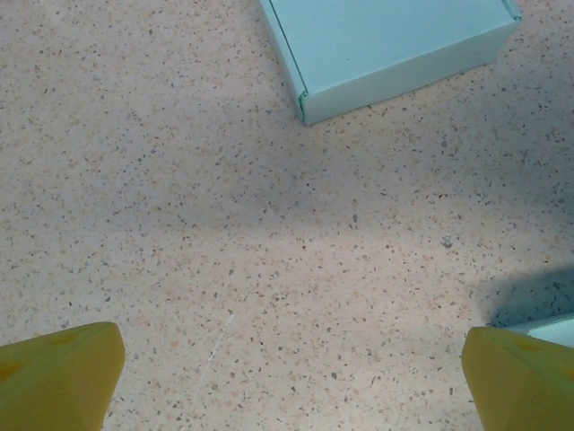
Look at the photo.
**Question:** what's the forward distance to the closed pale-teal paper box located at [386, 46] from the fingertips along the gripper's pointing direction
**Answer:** 7.3 inches

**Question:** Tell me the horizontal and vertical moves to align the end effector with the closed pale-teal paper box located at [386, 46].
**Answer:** right: 2.4 inches / up: 2.7 inches

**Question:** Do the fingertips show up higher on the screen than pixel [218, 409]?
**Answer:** yes

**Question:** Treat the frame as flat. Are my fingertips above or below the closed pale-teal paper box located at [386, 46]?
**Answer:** below

